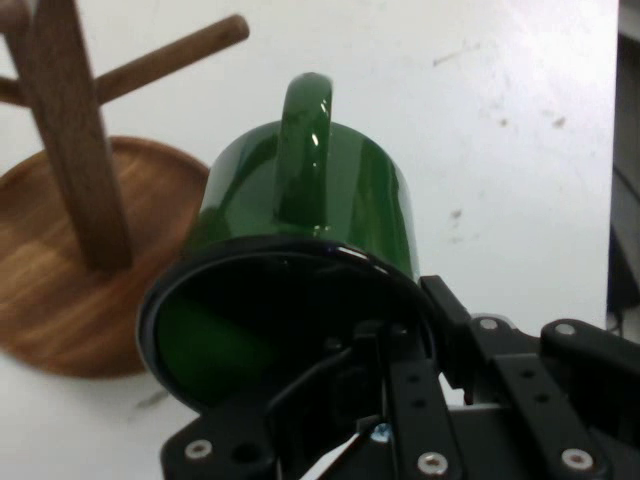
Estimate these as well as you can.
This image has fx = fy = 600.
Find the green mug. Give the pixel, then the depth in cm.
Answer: (300, 209), 15.3 centimeters
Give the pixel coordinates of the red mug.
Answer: no red mug in view
